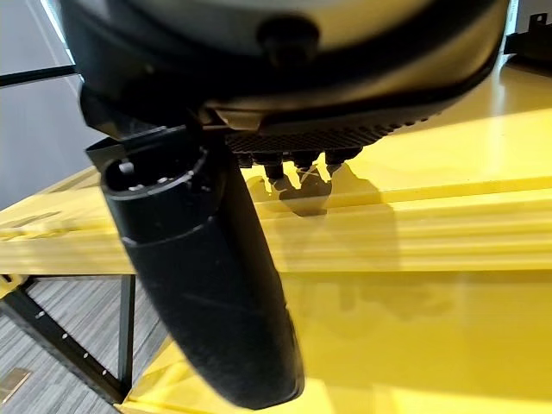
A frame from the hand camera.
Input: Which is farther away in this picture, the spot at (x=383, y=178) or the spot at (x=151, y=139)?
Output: the spot at (x=383, y=178)
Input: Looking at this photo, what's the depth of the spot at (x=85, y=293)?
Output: 114.3 cm
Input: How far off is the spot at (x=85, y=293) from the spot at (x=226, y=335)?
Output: 139.5 cm
